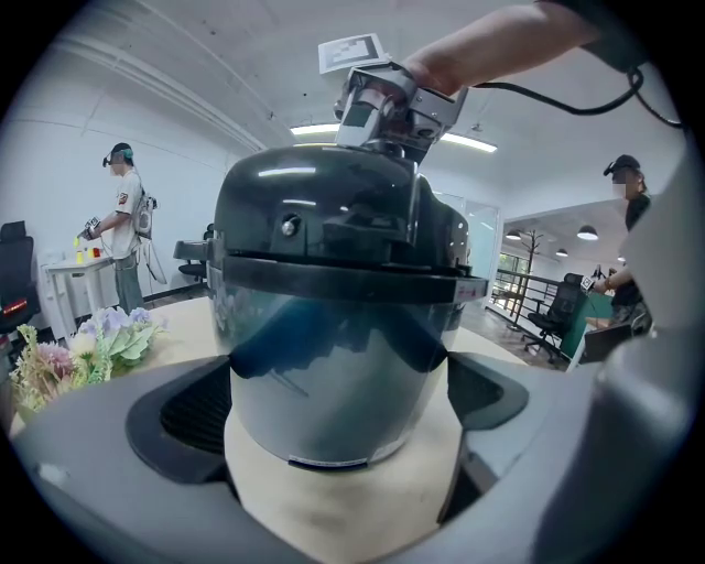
What depth would a depth sensor at the camera report for the spot at pixel x=491, y=270?
(a) 6.68 m (b) 13.54 m (c) 3.30 m
c
For the log: distance between the spot at pixel x=204, y=234 and the spot at pixel x=475, y=210?
(a) 5.60 m (b) 8.27 m
a
camera to the spot at pixel x=474, y=192 distance pls
(a) 5.84 m (b) 0.83 m (c) 3.04 m (d) 1.58 m
c
Please report the distance between the lens and the spot at pixel x=224, y=163.
(a) 1.52 m (b) 0.65 m (c) 2.32 m (d) 0.99 m
c
I'd like the distance from the camera to the spot at pixel x=203, y=264.
(a) 3.79 m (b) 2.19 m
b
The spot at pixel x=224, y=163 from the spot at pixel x=491, y=270, distance?
(a) 6.26 m (b) 12.72 m
a
Compare the depth of the spot at pixel x=472, y=258 and the spot at pixel x=204, y=234; which is closer to the camera?
(a) the spot at pixel x=472, y=258 (b) the spot at pixel x=204, y=234
b
